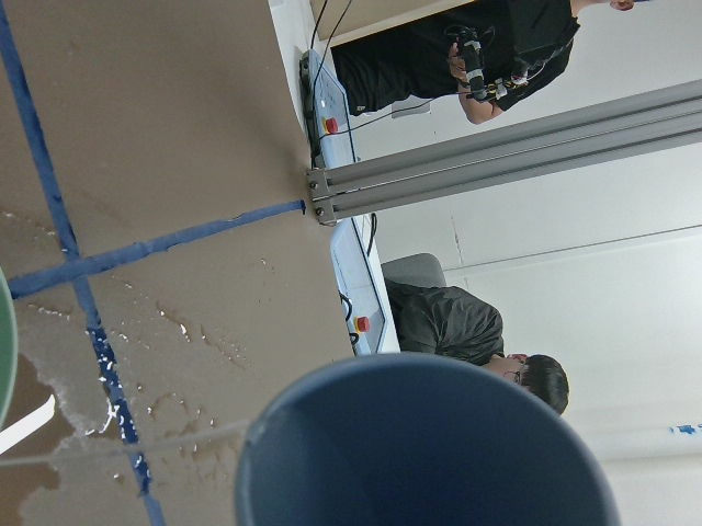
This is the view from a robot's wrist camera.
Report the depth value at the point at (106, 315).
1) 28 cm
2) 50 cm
1)
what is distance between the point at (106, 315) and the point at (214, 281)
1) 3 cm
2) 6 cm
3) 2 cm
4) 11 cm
4)
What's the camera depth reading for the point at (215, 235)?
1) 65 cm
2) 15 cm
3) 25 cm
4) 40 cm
4)
